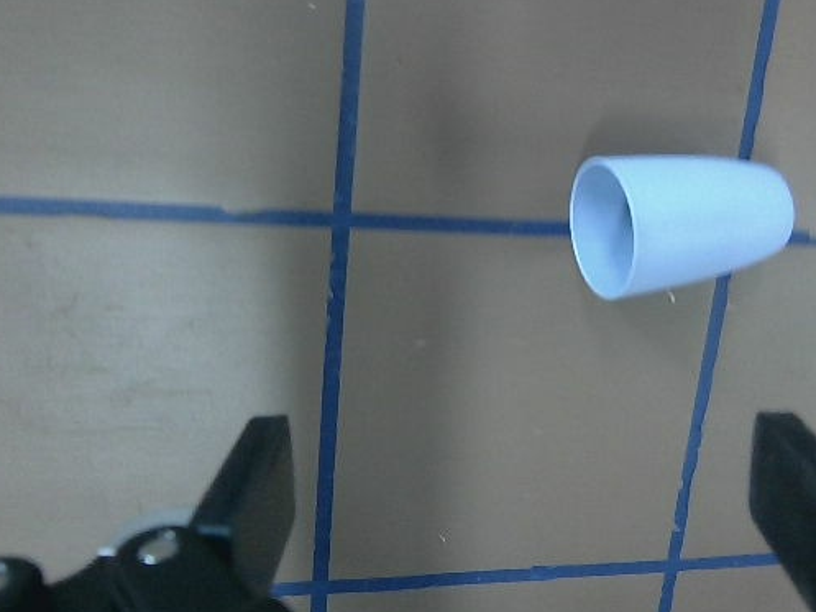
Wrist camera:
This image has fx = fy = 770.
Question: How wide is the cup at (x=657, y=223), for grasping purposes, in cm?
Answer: Approximately 7.1cm.

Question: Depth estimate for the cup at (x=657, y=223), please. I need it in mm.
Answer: Approximately 395mm.

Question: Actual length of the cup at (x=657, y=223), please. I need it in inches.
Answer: Approximately 4.8in.

